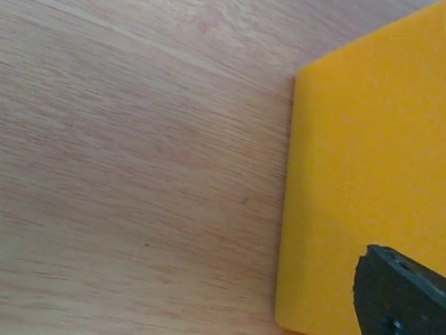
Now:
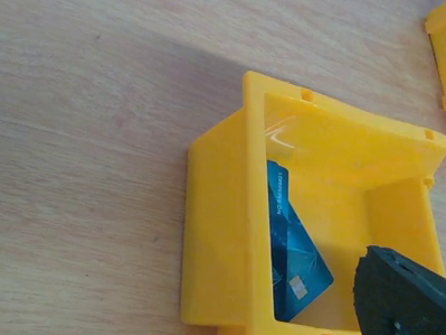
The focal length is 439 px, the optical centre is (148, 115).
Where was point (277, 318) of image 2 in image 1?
hidden
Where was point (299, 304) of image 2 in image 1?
hidden
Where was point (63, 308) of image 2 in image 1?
[109, 291]
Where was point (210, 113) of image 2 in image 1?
[325, 31]
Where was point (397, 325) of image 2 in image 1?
on the gripper
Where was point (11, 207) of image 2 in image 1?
[41, 133]
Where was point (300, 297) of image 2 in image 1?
hidden
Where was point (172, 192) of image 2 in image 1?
[271, 135]
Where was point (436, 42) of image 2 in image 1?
out of view
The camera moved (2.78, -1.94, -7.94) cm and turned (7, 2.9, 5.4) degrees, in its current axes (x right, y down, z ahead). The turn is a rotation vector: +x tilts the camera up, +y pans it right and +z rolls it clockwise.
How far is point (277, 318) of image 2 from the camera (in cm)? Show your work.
Same point in image 1: hidden, so can't triangulate
Depth ≈ 23.0 cm
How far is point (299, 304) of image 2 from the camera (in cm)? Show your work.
Same point in image 1: hidden, so can't triangulate
Depth ≈ 23.9 cm
